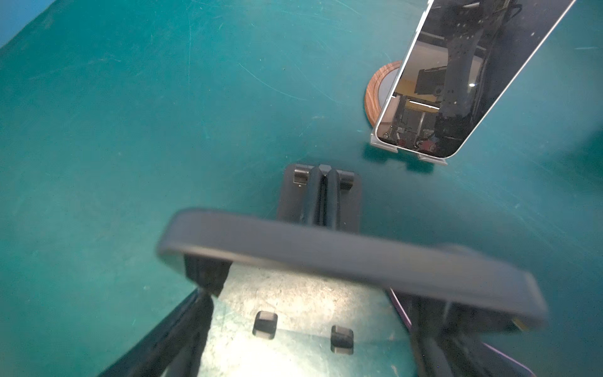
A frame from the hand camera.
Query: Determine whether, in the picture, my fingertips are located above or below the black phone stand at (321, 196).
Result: below
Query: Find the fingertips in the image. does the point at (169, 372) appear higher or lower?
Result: lower
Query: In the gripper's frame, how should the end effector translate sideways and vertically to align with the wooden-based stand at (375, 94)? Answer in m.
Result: right by 0.067 m, up by 0.068 m
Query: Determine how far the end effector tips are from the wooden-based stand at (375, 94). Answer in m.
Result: approximately 0.173 m
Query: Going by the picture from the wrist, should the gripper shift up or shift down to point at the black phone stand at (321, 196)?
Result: up
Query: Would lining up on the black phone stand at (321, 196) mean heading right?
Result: yes
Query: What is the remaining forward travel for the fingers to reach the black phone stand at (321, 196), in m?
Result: approximately 0.060 m
